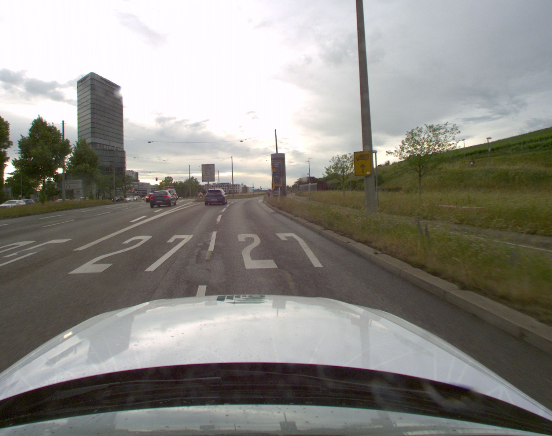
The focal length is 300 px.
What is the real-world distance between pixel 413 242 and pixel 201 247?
15.7 feet

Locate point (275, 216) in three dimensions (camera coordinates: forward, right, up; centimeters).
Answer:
(1538, -12, 10)

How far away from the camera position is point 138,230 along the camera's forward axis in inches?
404

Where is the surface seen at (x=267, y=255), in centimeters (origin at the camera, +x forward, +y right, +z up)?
(680, -24, -81)

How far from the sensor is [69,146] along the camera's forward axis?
29882mm

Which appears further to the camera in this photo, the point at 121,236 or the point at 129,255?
the point at 121,236

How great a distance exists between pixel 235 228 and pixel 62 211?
25708 mm

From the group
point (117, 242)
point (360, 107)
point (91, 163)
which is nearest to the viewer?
point (117, 242)

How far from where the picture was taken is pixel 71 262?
5817 millimetres

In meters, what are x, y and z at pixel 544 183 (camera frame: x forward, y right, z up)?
(27.22, 21.58, 3.00)

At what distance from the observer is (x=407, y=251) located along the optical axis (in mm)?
6107

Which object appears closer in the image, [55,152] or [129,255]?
[129,255]

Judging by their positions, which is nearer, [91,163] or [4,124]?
[4,124]

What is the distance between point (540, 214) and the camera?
11122 millimetres

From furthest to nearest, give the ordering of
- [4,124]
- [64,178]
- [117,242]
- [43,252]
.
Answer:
1. [64,178]
2. [4,124]
3. [117,242]
4. [43,252]

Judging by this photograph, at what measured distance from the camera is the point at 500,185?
99.7ft

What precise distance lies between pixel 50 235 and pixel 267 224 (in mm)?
8166

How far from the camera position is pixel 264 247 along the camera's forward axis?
758 cm

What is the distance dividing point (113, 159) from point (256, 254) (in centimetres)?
7046

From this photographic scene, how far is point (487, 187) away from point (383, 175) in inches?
913

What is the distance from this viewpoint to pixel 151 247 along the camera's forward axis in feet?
24.2

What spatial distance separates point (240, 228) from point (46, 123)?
31233mm

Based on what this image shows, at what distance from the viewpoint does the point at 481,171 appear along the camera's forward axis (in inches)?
1407
